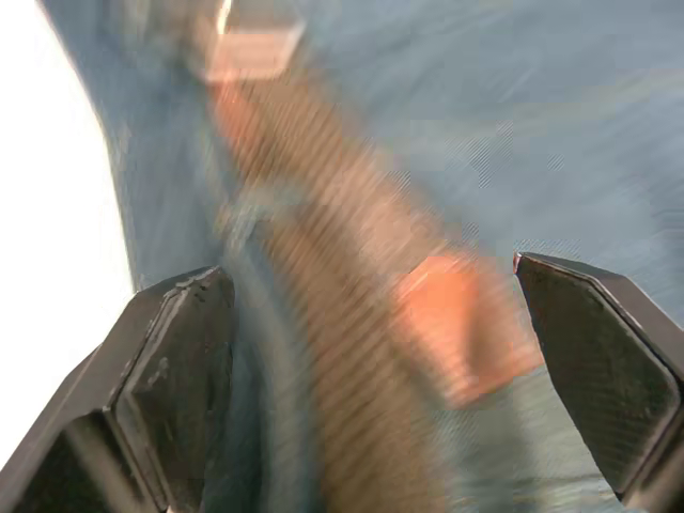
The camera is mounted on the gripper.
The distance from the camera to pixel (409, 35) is 183 mm.
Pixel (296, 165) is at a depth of 133 mm.
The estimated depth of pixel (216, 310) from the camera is 85 mm.
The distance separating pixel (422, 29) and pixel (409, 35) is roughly 12 mm.
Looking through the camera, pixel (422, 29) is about 190 mm away.
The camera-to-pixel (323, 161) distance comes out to 134 mm.
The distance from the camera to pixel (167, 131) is 144 mm.
